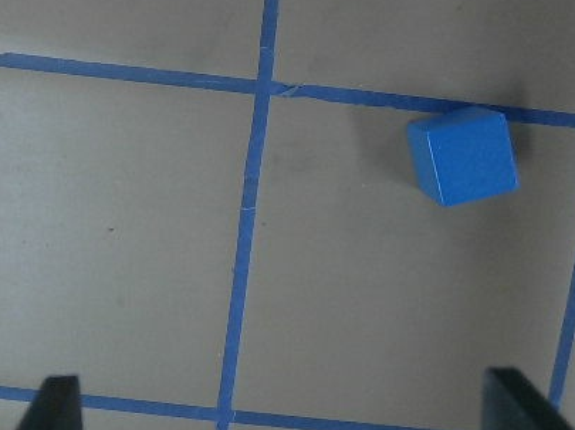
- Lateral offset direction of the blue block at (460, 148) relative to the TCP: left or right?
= right
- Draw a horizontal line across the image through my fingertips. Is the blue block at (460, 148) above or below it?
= above
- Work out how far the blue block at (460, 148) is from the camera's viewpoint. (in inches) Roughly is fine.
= 16
